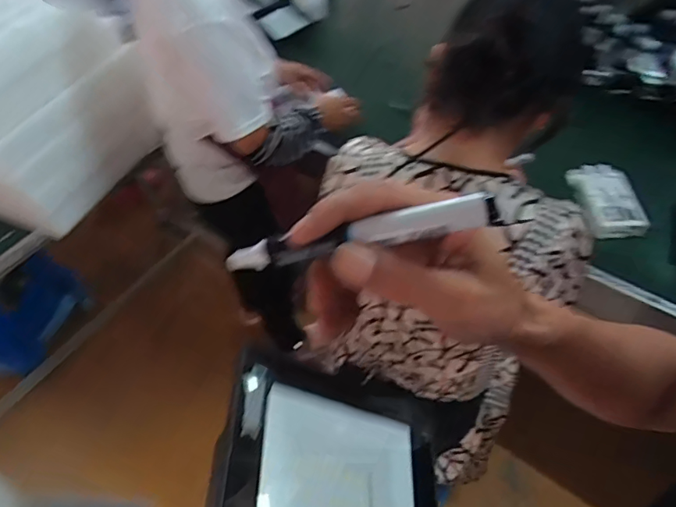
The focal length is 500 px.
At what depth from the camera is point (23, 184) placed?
1.037 metres

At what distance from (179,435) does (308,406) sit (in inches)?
103.70

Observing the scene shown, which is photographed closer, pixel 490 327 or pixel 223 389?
pixel 490 327

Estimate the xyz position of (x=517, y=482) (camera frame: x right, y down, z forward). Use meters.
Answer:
(0.532, 0.678, 1.481)

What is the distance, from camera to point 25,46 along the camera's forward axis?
942 mm

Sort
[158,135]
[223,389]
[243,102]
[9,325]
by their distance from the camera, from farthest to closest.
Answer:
[223,389] > [9,325] > [158,135] > [243,102]

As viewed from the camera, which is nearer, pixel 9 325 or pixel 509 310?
pixel 509 310

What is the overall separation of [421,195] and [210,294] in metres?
2.116

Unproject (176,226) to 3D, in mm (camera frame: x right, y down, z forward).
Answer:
(-684, -114, 2123)

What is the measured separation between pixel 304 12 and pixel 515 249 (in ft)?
4.310

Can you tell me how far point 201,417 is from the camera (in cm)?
263.1

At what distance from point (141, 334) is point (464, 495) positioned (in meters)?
1.552

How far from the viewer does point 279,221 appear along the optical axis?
46.62 inches

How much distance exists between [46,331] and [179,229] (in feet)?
2.179

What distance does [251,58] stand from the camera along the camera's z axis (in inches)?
36.28

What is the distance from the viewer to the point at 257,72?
94.1 centimetres

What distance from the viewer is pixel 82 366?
7.369ft

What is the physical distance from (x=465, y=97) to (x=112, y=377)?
2.241 m

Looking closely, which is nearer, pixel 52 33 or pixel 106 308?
pixel 52 33

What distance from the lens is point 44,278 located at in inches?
75.71

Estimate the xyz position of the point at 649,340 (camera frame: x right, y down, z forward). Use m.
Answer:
(0.255, 0.071, 0.410)

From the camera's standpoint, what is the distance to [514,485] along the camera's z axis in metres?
1.479

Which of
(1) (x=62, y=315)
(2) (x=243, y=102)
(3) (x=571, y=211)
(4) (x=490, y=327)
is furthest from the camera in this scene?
(1) (x=62, y=315)
